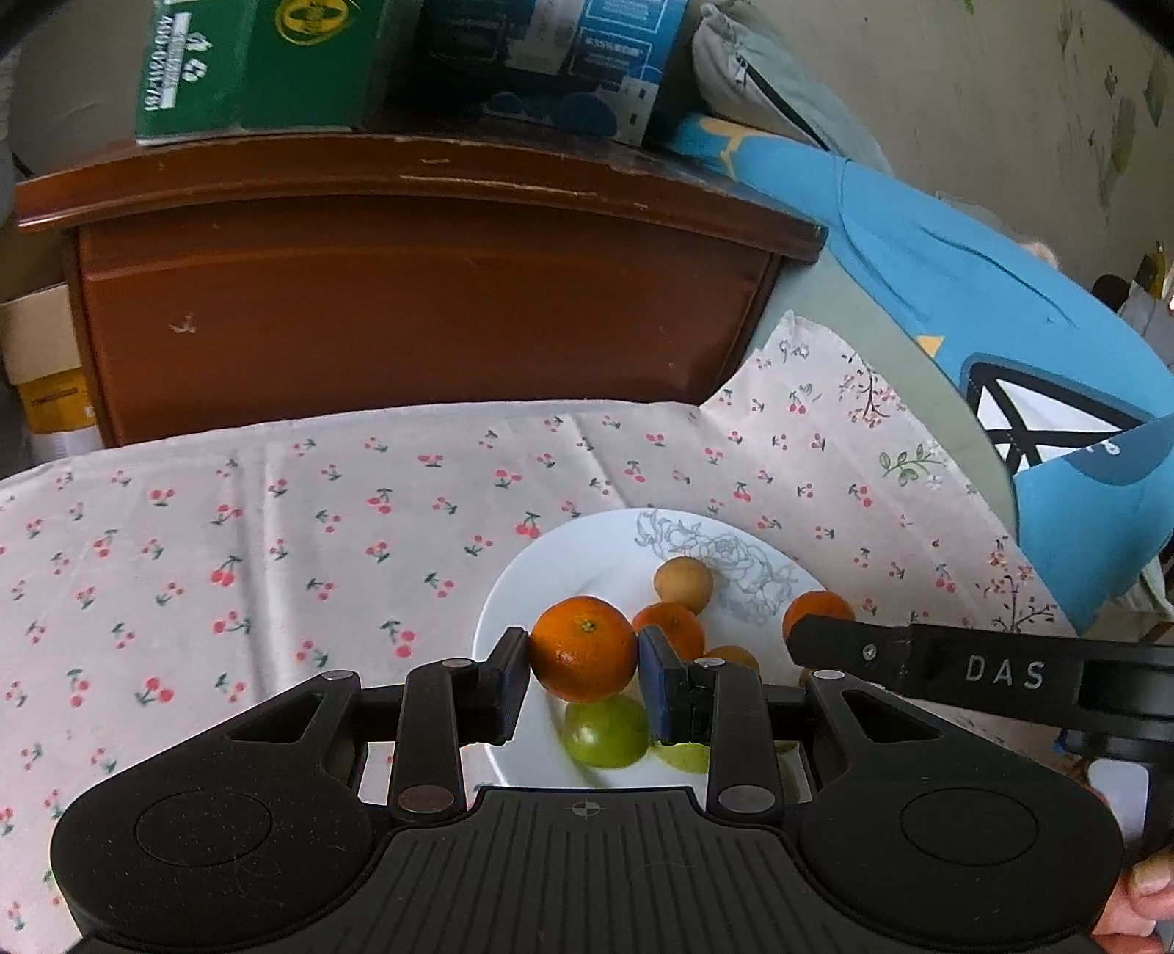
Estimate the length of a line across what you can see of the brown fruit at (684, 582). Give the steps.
Actual size ≈ 2.7 cm
Edge pixels: (657, 571), (711, 593)
Size in the image = √((711 - 657)² + (593 - 571)²) = 58 px
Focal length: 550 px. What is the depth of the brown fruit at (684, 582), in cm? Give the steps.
Distance from the camera = focal length · actual size / size in the image = 550 · 2.7 / 58 = 25.6 cm
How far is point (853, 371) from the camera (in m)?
0.319
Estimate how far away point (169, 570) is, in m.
0.194
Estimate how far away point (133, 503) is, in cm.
20.8
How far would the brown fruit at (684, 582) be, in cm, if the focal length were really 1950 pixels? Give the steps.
Distance from the camera = focal length · actual size / size in the image = 1950 · 2.7 / 58 = 90.8 cm
